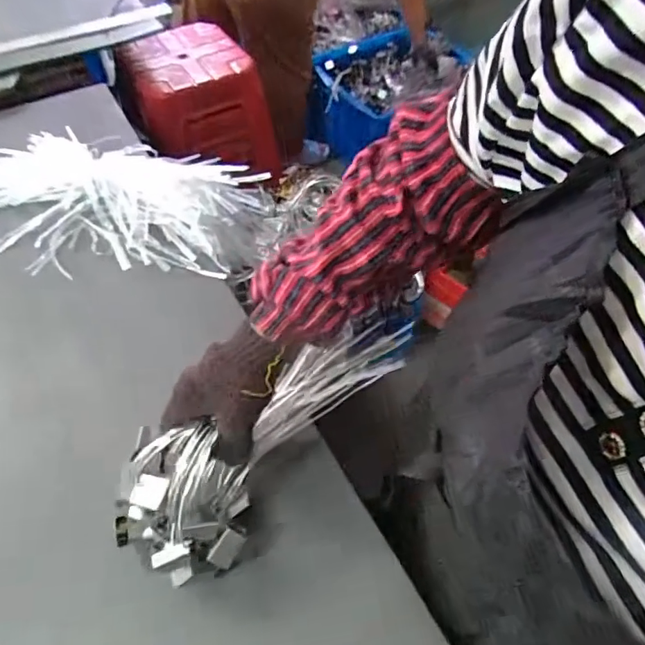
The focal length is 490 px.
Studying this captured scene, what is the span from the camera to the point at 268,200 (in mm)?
1166

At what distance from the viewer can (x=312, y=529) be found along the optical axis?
54.5 centimetres

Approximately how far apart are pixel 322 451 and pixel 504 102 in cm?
41.7

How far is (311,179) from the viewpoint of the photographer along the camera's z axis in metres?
1.128

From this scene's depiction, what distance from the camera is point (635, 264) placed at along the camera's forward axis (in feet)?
0.651

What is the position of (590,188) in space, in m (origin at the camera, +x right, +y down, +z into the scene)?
(0.117, -0.058, 0.213)

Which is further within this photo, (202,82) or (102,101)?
(202,82)

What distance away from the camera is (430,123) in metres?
0.350

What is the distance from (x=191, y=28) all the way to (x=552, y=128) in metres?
1.276

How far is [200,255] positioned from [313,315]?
35.1 cm

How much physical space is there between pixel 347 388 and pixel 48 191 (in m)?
0.578

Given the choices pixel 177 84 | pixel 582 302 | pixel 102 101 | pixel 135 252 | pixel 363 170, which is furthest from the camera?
pixel 177 84

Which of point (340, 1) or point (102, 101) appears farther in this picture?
point (340, 1)

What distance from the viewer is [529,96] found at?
233 millimetres

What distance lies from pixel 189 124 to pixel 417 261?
1.021 m

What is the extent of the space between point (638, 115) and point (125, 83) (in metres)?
1.328

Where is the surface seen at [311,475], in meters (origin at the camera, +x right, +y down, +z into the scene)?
(-0.012, 0.174, 0.555)

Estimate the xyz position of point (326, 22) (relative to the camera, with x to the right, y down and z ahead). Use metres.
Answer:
(0.016, -1.273, 2.073)

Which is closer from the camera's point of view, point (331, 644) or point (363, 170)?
point (363, 170)

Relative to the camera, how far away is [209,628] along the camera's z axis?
0.506 metres

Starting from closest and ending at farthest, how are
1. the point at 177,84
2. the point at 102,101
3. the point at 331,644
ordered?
1. the point at 331,644
2. the point at 102,101
3. the point at 177,84

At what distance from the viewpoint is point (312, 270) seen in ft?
1.326

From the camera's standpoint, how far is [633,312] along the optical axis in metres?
0.199
